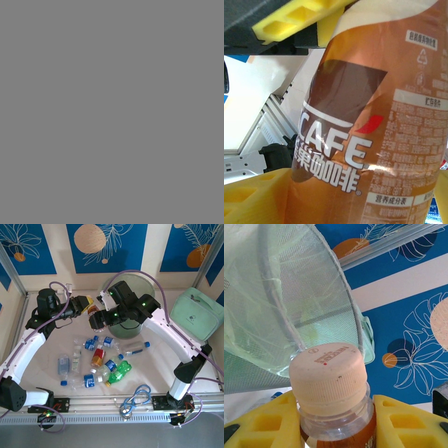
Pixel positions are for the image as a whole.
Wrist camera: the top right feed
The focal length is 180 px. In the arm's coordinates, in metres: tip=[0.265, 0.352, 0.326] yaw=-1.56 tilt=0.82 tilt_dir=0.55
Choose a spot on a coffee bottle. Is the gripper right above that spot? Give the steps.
Coffee bottle: at (378, 116)
Going straight down, the gripper lands at: (439, 157)
Offset right in the image: about 0.025 m (measured parallel to the ground, though from here the point appears left of the landing spot)
Offset up in the image: about 0.023 m
Image right, in the arm's axes = (cos(yaw), sin(yaw)) = (cos(-1.56), sin(-1.56)) = (0.011, -1.000)
Image up, in the arm's axes = (-sin(yaw), cos(yaw)) = (1.000, 0.011)
Move = offset right * image right + offset up * image up = 0.025 * (0.011, -1.000) + 0.023 * (1.000, 0.011) = (0.023, -0.025) m
New position = tip + move = (0.265, 0.352) + (0.023, -0.025) = (0.288, 0.327) m
Distance to move = sqrt(0.023^2 + (-0.025)^2) = 0.034 m
Lined up (within 0.02 m)? 0.034 >= 0.02, so no
